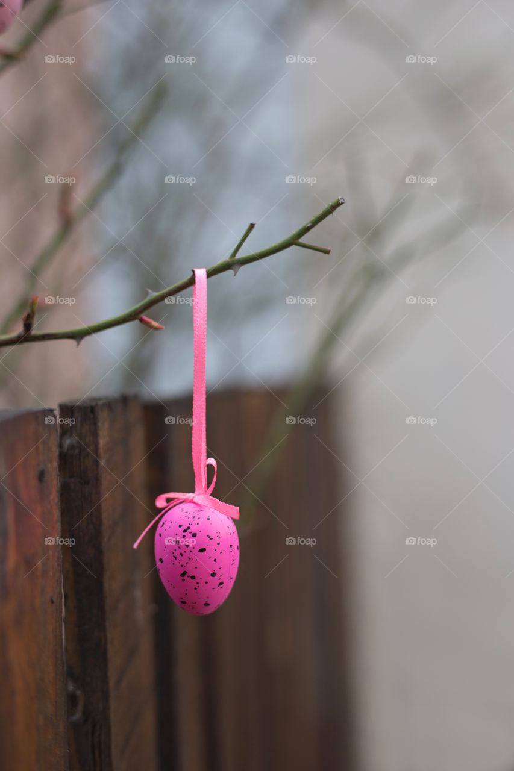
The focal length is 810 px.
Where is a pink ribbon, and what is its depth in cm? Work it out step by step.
Location: (198, 420)
Edge pixels: (194, 501), (203, 267)
Span in pixels = sqrt((203 - 194)**2 + (501 - 267)**2) = 234 px
Actual span ~ 9.1 cm
Distance = focal length * actual span / span in pixels = 810 * 9.1 / 234 = 31.5 cm
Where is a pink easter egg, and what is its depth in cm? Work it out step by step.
Location: (197, 556)
Edge pixels: (191, 503), (203, 614)
Span in pixels = sqrt((203 - 191)**2 + (614 - 503)**2) = 112 px
Actual span ~ 4.6 cm
Distance = focal length * actual span / span in pixels = 810 * 4.6 / 112 = 33.3 cm
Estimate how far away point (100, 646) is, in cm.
35.9
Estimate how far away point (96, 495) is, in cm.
35.4
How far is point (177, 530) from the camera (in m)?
0.324
